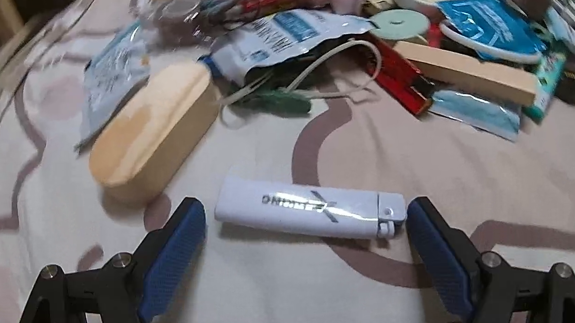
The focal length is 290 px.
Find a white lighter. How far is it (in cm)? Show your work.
Pixel: (274, 206)
Edges: (308, 234), (313, 186)
Span in pixels = sqrt((313 - 308)^2 + (234 - 186)^2) = 48 px
Real span ≈ 1.9 cm
Depth = focal length * real span / span in pixels = 290 * 1.9 / 48 = 11.5 cm
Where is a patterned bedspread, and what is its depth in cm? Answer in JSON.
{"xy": [274, 319], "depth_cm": 8.6}
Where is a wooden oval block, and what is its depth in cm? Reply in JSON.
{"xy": [150, 137], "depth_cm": 11.7}
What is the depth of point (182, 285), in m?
0.09
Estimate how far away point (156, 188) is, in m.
0.12
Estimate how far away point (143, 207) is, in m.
0.12
